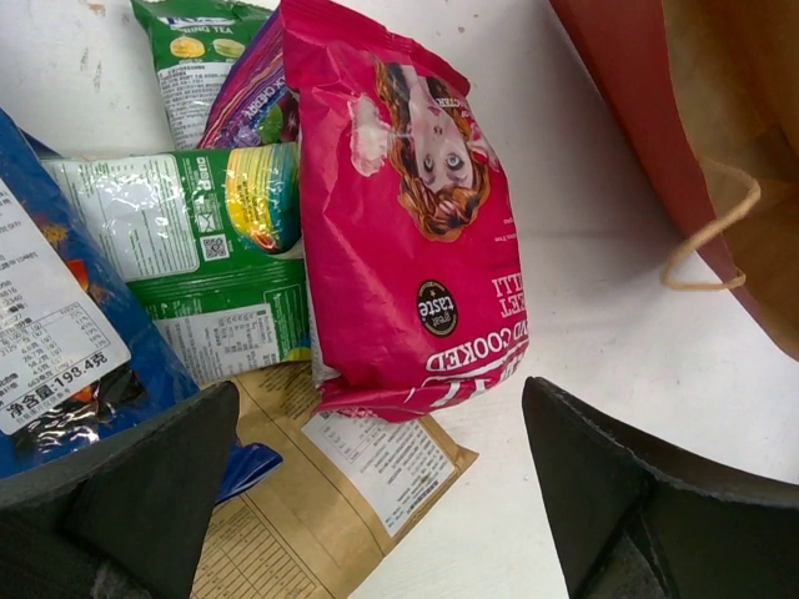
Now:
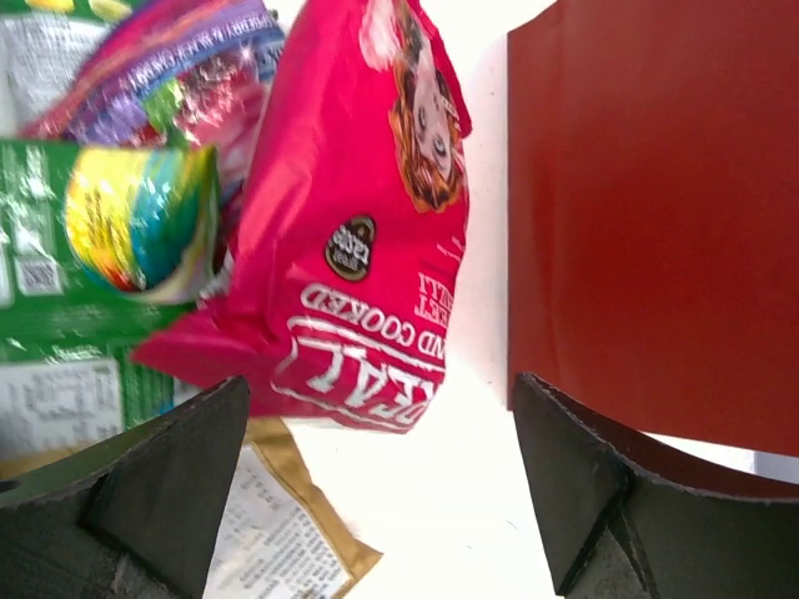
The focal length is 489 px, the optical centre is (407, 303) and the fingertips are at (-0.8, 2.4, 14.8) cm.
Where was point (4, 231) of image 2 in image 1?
[189, 217]
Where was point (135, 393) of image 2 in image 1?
[284, 328]
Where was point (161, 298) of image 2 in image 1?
[294, 255]
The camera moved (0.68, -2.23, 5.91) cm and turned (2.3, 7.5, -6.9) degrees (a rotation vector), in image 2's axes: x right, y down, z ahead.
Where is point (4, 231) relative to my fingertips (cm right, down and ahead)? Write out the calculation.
In image 1: (189, 217)
Lens distortion: small
With the camera's turn undone = (189, 217) rotated by (-2.3, -7.5, 6.9) degrees = (121, 201)
Parallax in x = 121 − 4 = 117 px
Pixels from centre = 121 − 407 = -286 px
Depth = (focal length × move right − pixels from centre × move ahead) ÷ parallax = (489 × 0.68 − (-286) × 5.91) ÷ 117 = (332.52 − (-1690.26)) ÷ 117 = 2022.78 ÷ 117 = 17.3 cm
Right of the camera ≈ -14.5 cm
Down from the camera ≈ -2.6 cm
From the fingertips = (right, down, depth) − fingertips = (-14.5, -2.6, 17.3) − (-0.8, 2.4, 14.8) = (-13.7, -5.0, 2.5) cm
Would closing now pinch that exact spot? no
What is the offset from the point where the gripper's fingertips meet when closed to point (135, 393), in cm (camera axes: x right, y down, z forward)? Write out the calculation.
In image 1: (284, 328)
Lens distortion: small
With the camera's turn undone = (284, 328) rotated by (-2.3, -7.5, 6.9) degrees = (210, 330)
Parallax in x = 210 − 135 = 75 px
Pixels from centre = 210 − 407 = -197 px
Depth = (focal length × move right − pixels from centre × move ahead) ÷ parallax = (489 × 0.68 − (-197) × 5.91) ÷ 75 = (332.52 − (-1164.27)) ÷ 75 = 1496.79 ÷ 75 = 20.0 cm
Right of the camera = (x − centre x) × depth ÷ focal length = (135 − 407) × 20.0 ÷ 489 = -11.1 cm
Down from the camera = (y − centre y) × depth ÷ focal length = (393 − 303) × 20.0 ÷ 489 = 3.7 cm
From the fingertips = (right, down, depth) − fingertips = (-11.1, 3.7, 20.0) − (-0.8, 2.4, 14.8) = (-10.3, 1.3, 5.2) cm
Would closing now pinch that exact spot? no
